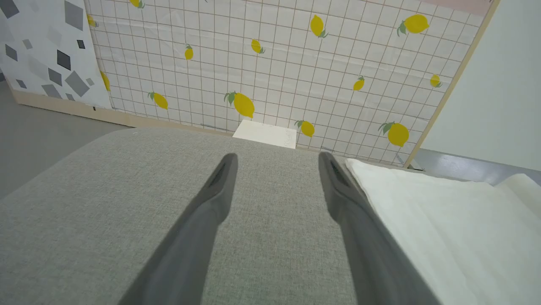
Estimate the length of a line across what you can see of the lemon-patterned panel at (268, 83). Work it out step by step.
Actual size ≈ 128.5 cm
Edge pixels: (110, 83), (451, 83)
Apparent size = 451 − 110 = 341 px
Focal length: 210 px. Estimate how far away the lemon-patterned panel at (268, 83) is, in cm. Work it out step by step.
Depth = focal length × actual size / apparent size = 210 × 128.5 / 341 = 79.1 cm
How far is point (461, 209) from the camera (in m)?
0.24
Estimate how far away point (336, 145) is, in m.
0.85
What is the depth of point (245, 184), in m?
0.23
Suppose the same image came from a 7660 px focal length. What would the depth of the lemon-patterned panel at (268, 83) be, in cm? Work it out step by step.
Depth = focal length × actual size / apparent size = 7660 × 128.5 / 341 = 2886.5 cm
